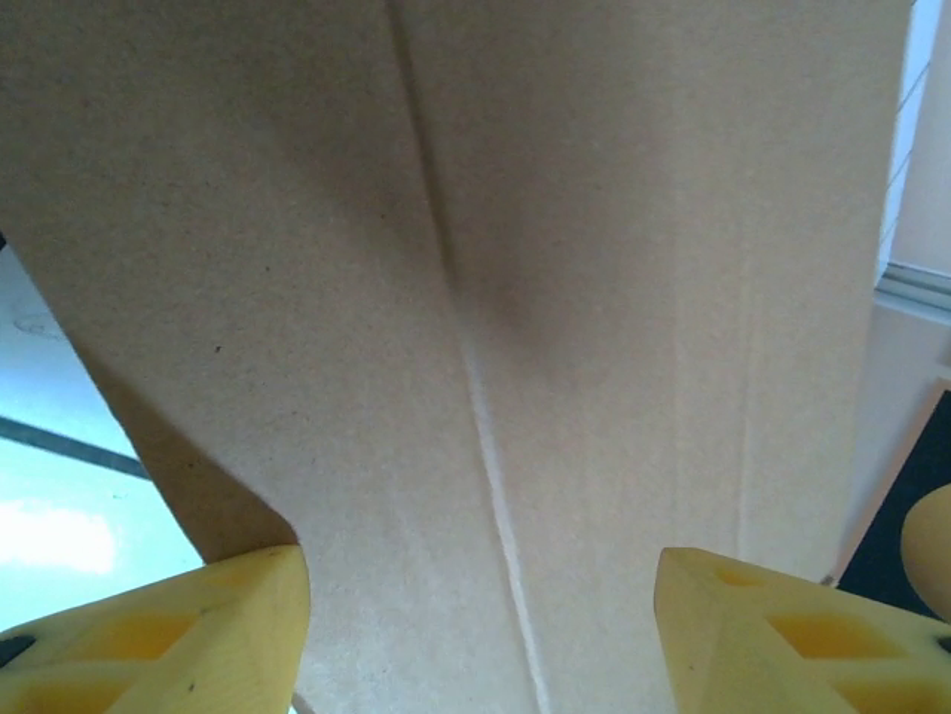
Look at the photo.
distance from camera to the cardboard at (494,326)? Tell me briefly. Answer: 4.2 inches, roughly.
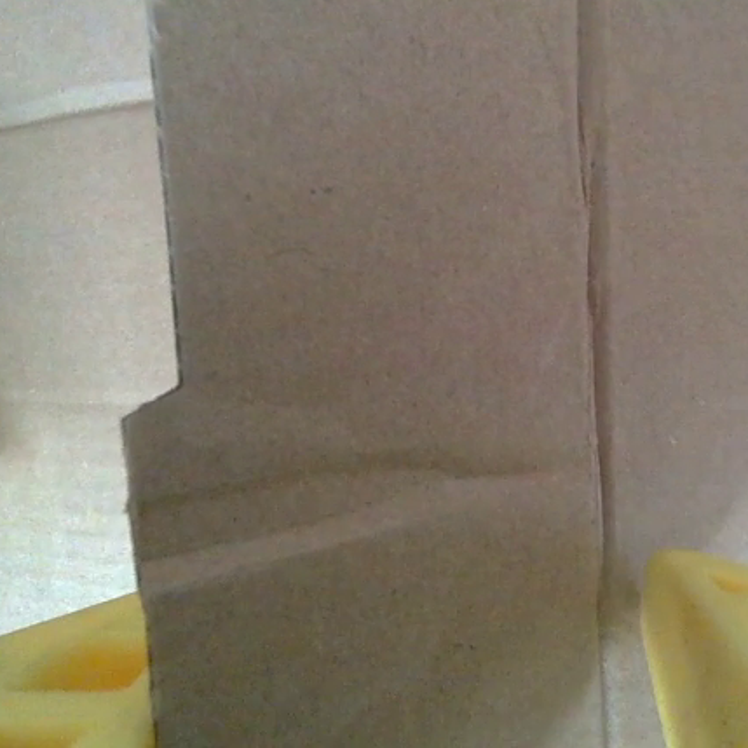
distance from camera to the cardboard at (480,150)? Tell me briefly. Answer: 3.1 inches, roughly.
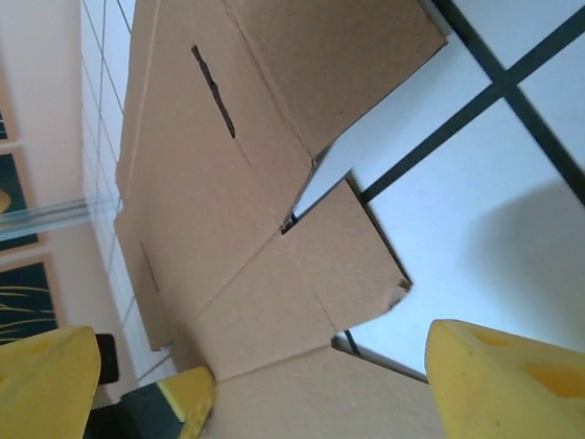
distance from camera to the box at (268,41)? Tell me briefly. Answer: 6.5 inches, roughly.
